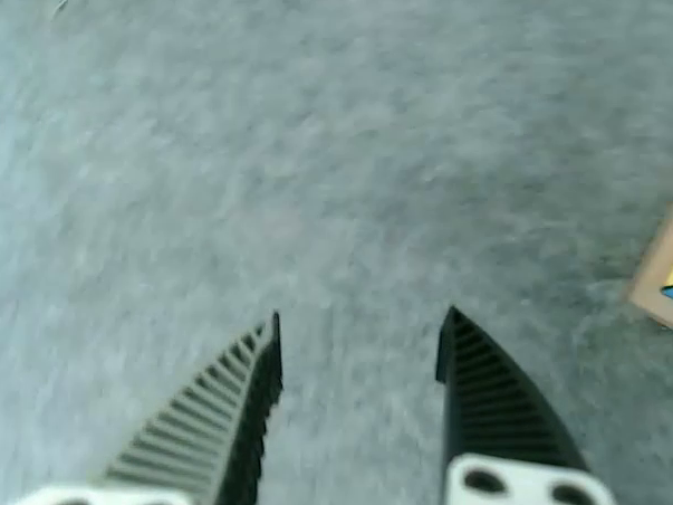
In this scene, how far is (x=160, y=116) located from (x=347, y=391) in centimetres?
15.8

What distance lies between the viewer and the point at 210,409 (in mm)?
93

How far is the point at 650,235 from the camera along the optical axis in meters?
0.24

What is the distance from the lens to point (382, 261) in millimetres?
234

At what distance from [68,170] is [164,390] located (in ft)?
0.39

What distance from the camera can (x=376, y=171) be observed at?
0.772 feet

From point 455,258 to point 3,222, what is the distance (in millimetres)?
225

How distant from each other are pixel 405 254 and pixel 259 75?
10.9 centimetres

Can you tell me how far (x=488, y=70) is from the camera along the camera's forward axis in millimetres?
243

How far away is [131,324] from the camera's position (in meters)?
0.24

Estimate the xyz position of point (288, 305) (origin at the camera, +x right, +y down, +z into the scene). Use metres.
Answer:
(-0.022, 0.025, 0.235)

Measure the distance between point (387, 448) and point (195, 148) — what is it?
167 millimetres

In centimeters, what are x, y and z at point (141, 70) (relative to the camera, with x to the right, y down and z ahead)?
(-9.6, -8.9, 24.7)

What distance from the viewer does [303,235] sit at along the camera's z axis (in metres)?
0.23

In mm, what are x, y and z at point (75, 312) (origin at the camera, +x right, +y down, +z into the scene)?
(-128, 29, 247)

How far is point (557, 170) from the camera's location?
23.9 cm

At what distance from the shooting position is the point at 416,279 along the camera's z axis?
0.23 metres

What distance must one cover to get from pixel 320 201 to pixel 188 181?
65 millimetres
